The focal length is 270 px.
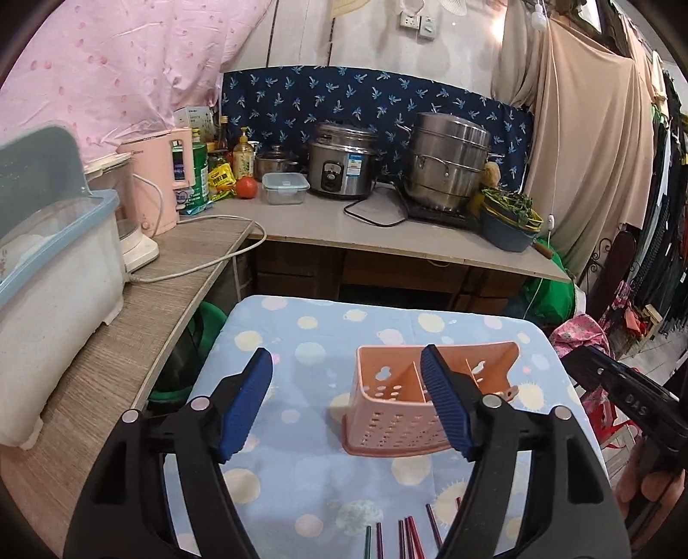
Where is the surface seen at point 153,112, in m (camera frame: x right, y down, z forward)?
(-0.586, -0.509, 0.525)

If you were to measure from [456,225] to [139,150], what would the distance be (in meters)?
0.95

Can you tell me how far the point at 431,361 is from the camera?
0.343ft

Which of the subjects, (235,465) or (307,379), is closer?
(235,465)

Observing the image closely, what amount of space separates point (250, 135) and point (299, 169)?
32.8cm

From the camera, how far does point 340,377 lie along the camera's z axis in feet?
1.22

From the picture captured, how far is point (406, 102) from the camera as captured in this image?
3.003 feet

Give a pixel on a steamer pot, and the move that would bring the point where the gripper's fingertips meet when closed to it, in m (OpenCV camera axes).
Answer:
(447, 159), offset (0.324, -0.410, 0.598)

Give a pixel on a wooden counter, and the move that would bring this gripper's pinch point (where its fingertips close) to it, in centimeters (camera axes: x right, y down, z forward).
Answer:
(129, 344), offset (-30.1, 5.7, 14.0)

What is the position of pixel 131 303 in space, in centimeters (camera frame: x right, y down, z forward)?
(-35.2, 4.1, 33.1)

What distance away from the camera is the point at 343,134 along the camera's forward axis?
0.78 m

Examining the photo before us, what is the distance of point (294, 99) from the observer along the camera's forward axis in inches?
36.42

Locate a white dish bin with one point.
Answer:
[52,301]

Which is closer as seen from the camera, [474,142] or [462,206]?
[474,142]

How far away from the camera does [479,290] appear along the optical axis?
0.88 meters

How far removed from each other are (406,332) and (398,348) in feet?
0.76

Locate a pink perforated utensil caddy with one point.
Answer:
[400,413]

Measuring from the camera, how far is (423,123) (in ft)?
2.38

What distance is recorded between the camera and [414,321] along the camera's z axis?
486 millimetres

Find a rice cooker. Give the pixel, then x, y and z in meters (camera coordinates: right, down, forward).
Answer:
[340,166], at (-0.015, -0.372, 0.820)

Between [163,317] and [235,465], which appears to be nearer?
[235,465]

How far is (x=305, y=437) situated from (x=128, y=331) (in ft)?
0.97

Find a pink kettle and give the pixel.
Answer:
[159,181]
